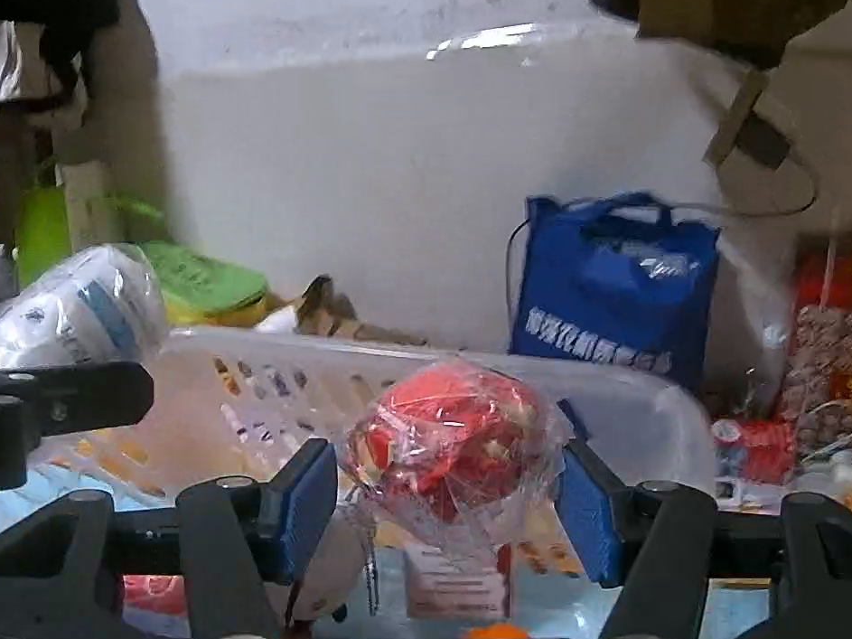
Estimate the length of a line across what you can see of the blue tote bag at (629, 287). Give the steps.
True size ≈ 24.7 cm
Edge pixels: (521, 272), (711, 299)
Size in pixels = √((711 − 521)² + (299 − 272)²) = 192 px
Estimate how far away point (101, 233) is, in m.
1.127
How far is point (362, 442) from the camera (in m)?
0.141
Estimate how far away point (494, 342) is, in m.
1.052
